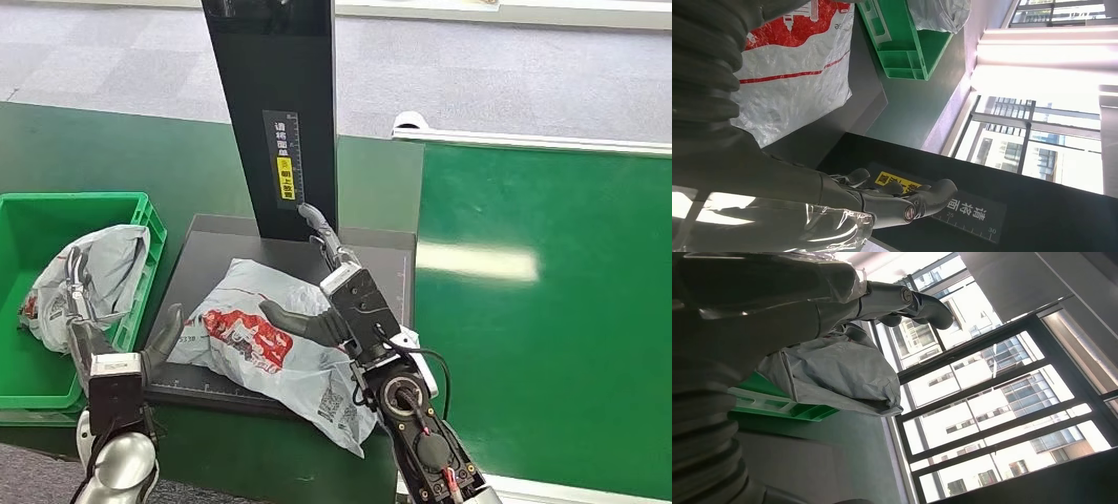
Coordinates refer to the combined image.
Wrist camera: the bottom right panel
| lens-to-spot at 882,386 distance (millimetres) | 233 |
